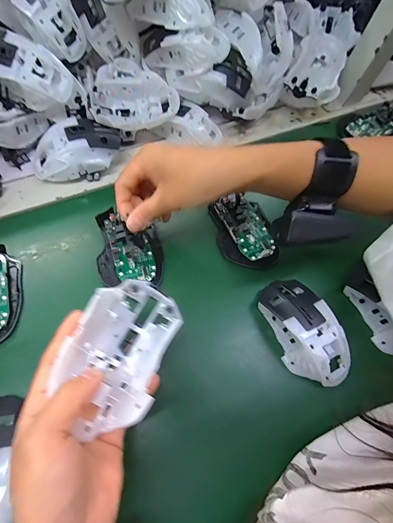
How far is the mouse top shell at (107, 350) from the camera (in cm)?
20.7
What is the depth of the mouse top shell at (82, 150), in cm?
36.1
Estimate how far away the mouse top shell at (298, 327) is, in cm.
28.9
